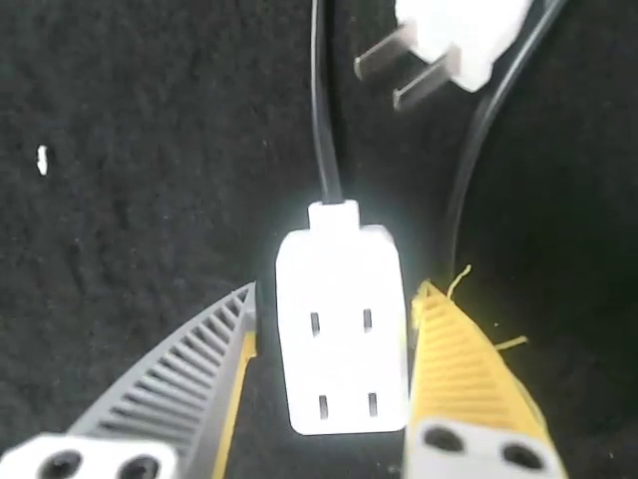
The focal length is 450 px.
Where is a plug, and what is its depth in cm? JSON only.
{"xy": [340, 283], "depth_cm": 10.0}
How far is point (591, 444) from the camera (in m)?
0.133
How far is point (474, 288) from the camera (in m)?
0.122
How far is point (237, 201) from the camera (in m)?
0.119
